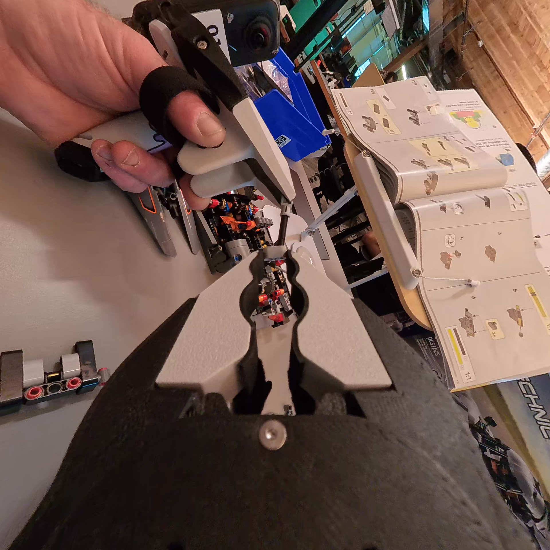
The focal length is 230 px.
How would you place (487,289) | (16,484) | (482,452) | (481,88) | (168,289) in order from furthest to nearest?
(481,88) > (482,452) > (487,289) > (168,289) > (16,484)

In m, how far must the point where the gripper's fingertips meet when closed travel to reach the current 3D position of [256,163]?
0.070

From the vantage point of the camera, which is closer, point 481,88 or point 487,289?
point 487,289

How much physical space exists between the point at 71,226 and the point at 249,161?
14.5 cm

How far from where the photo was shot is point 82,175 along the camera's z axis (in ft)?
0.543

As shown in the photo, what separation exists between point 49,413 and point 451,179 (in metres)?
0.477

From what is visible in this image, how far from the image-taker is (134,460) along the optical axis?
0.045 m

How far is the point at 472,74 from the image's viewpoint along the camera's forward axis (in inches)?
196.20

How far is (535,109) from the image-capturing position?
3933 millimetres

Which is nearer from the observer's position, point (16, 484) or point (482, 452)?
point (16, 484)

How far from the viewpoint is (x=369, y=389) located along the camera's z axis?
0.063 meters

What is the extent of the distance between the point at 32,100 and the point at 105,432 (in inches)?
7.55

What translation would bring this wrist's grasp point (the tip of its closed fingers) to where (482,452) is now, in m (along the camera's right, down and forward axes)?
(0.328, 0.296, 0.213)

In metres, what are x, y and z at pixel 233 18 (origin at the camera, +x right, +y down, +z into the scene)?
(-0.032, -0.198, 0.178)

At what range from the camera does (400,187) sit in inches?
12.11

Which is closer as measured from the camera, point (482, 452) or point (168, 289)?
point (168, 289)

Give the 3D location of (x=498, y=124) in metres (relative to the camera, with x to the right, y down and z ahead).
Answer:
(0.404, -0.272, 0.417)

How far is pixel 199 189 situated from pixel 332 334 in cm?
15.0

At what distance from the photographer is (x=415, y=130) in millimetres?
381

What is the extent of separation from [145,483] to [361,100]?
1.709ft

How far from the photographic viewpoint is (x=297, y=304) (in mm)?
104

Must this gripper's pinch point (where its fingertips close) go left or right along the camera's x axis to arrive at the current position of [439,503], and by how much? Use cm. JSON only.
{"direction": "right", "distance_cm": 2.9}

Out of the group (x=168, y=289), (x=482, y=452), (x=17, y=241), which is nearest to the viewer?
(x=17, y=241)

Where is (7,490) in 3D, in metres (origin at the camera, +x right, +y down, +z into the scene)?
(-0.133, 0.107, 0.115)

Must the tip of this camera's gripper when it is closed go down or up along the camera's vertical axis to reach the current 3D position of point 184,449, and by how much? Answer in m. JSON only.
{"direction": "down", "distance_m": 0.050}

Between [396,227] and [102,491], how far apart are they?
33.7 cm

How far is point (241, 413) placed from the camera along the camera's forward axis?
0.230 m
